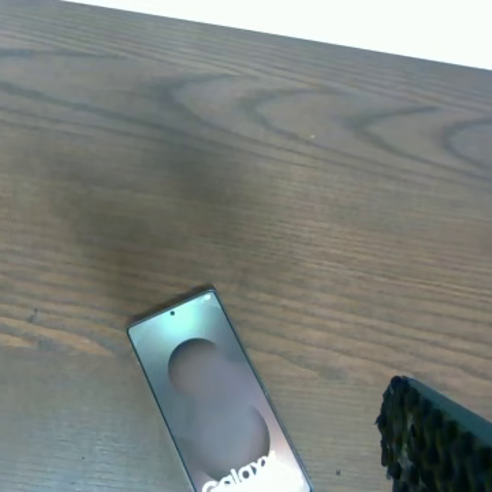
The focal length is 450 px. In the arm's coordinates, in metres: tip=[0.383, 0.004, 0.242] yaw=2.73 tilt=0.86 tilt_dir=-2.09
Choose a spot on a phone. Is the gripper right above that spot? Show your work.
Phone: pixel (239, 457)
Going straight down, the gripper lands at: (143, 422)
Gap right in the picture ~ 0.069 m
Gap up in the picture ~ -0.022 m
Picture right, in the arm's axes = (cos(yaw), sin(yaw)) = (cos(2.73), sin(2.73)) = (-0.916, 0.400)
Picture up, in the arm's axes = (-sin(yaw), cos(yaw)) = (-0.400, -0.916)
Move = gap right * picture right + gap up * picture up = 0.069 * (-0.916, 0.400) + (-0.022) * (-0.400, -0.916) = (-0.054, 0.048) m
New position = tip + move = (0.383, 0.004) + (-0.054, 0.048) = (0.329, 0.052) m
Distance to move = sqrt((-0.054)**2 + 0.048**2) = 0.072 m
Lined up (within 0.02 m)? 0.072 >= 0.02, so no
